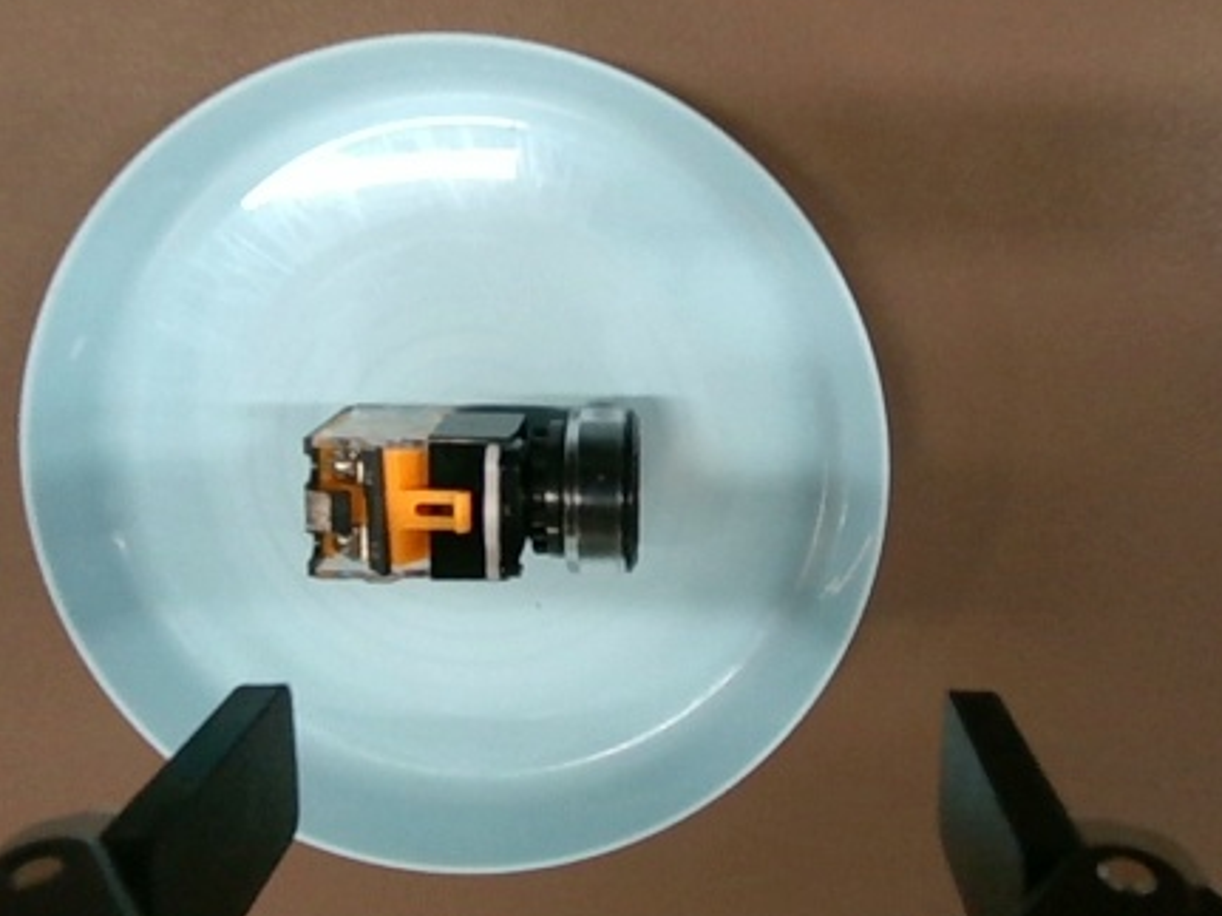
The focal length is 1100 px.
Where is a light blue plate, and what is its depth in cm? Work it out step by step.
Pixel: (409, 216)
Opposite edges: (88, 222), (827, 677)
Size in pixels = √((827 − 88)² + (677 − 222)²) = 868 px
Real size ≈ 18.6 cm
Depth = focal length × real size ÷ size in pixels = 1100 × 18.6 ÷ 868 = 23.6 cm
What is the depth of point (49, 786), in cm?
26.7
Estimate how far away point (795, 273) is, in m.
0.234
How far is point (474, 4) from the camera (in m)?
0.238
